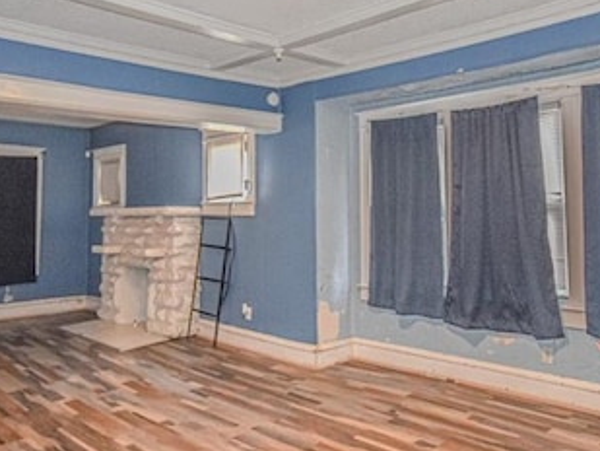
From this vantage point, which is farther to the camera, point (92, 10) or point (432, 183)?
point (432, 183)

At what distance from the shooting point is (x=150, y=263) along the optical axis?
6315 millimetres

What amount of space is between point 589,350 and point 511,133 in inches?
60.1

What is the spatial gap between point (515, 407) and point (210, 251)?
3370 millimetres

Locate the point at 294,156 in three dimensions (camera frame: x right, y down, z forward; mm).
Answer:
(-53, -636, 4957)

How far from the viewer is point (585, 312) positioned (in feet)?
12.1

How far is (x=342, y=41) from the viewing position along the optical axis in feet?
12.4

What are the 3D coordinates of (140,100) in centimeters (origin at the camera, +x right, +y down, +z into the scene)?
(-117, -93, 401)

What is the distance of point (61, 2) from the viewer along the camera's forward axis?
9.89 feet

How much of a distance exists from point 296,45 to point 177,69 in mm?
1046

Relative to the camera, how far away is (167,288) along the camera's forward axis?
6.11 m

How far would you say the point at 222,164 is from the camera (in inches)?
228

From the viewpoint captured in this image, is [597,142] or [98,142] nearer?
[597,142]

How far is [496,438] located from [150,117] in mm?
3136

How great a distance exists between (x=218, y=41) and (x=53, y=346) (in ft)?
11.7

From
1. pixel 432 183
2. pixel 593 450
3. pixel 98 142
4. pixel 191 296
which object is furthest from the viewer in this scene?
pixel 98 142

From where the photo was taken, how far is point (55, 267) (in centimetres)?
753

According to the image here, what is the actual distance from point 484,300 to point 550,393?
725 millimetres

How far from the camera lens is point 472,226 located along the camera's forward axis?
4.19 m

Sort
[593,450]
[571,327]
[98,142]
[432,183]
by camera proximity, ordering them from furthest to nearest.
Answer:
[98,142], [432,183], [571,327], [593,450]

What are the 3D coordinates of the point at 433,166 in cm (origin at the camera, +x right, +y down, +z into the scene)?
(108, -49, 444)

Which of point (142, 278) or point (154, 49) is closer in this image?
point (154, 49)

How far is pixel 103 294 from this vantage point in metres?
6.98
